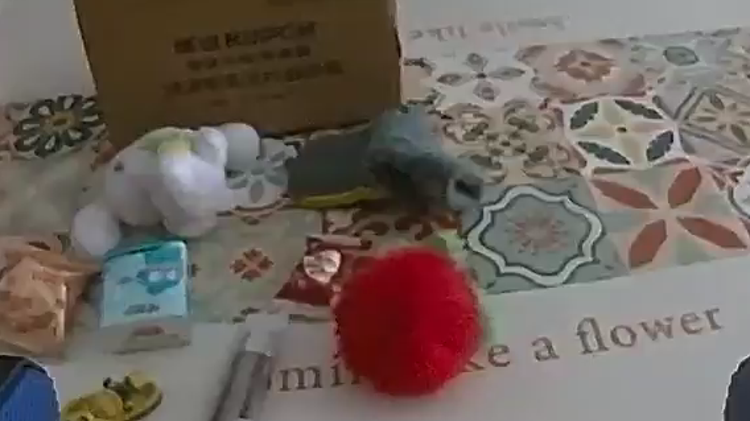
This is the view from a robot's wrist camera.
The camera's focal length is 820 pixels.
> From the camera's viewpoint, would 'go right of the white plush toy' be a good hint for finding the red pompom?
yes
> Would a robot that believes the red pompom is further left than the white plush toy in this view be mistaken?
yes
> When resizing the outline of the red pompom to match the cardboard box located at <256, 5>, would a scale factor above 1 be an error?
no
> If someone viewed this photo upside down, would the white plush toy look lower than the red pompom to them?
yes
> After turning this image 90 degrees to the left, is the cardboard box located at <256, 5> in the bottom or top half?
bottom
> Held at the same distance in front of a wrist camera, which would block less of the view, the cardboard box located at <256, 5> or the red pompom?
the red pompom
